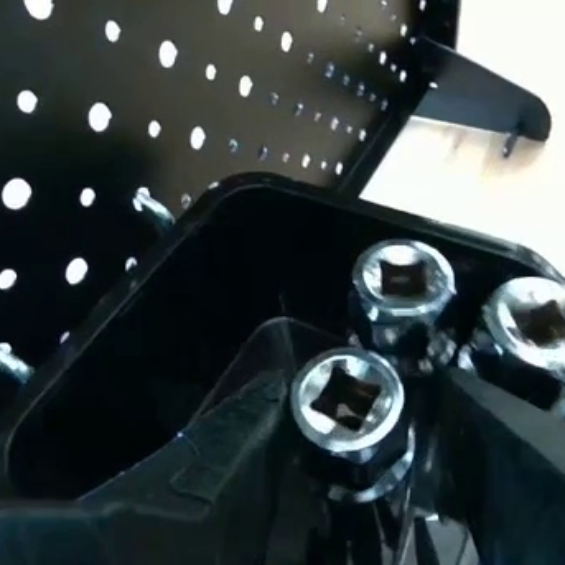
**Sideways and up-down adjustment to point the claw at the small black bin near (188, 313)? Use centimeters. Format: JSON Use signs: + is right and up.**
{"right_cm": -4.6, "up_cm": 0.4}

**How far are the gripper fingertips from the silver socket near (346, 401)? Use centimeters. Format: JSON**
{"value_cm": 1.4}

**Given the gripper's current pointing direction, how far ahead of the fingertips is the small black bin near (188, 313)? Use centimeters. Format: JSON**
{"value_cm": 3.5}

